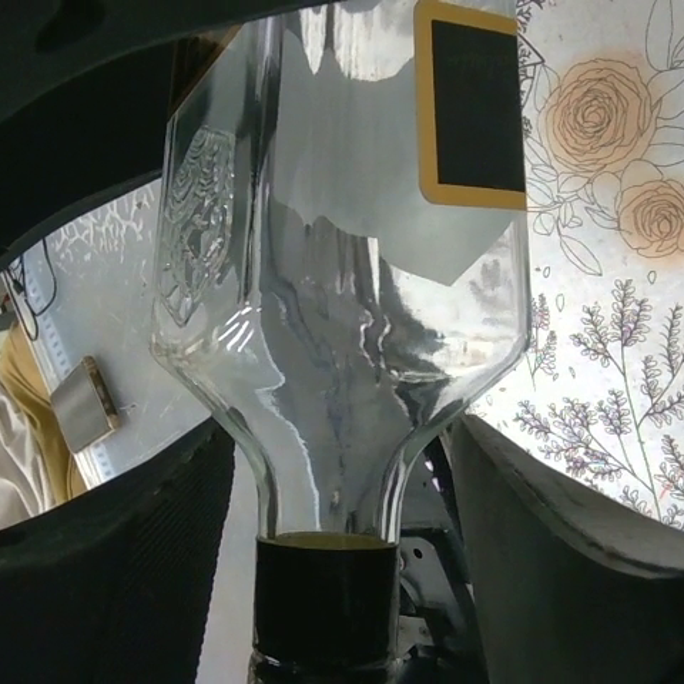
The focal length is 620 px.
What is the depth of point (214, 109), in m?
0.109
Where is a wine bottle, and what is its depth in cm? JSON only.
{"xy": [339, 270], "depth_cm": 10.2}
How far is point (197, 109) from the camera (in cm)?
11.4
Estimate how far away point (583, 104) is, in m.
0.217
